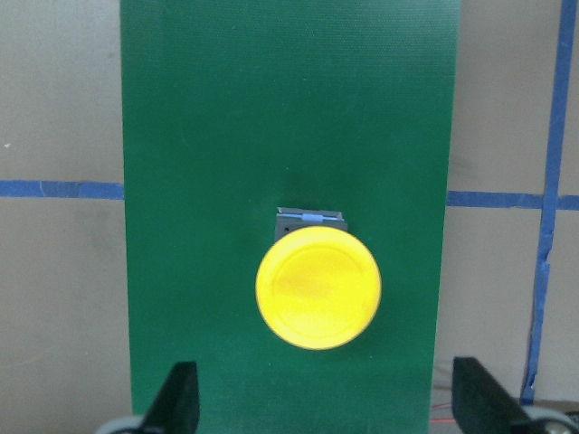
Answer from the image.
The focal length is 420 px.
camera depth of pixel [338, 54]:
187 millimetres
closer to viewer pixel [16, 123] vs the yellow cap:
the yellow cap
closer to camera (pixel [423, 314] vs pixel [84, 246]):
pixel [423, 314]
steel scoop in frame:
no
